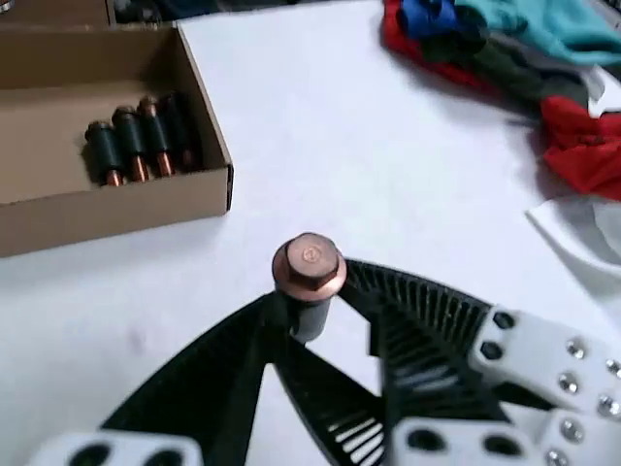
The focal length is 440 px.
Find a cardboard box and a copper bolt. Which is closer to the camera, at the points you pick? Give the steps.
Cardboard box: pixel (65, 80), depth ≈ 34.3 cm
Copper bolt: pixel (309, 267), depth ≈ 11.8 cm
Comparison: 11.8 < 34.3
Answer: copper bolt
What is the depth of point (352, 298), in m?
0.131
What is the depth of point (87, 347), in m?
0.247
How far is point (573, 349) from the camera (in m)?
0.113
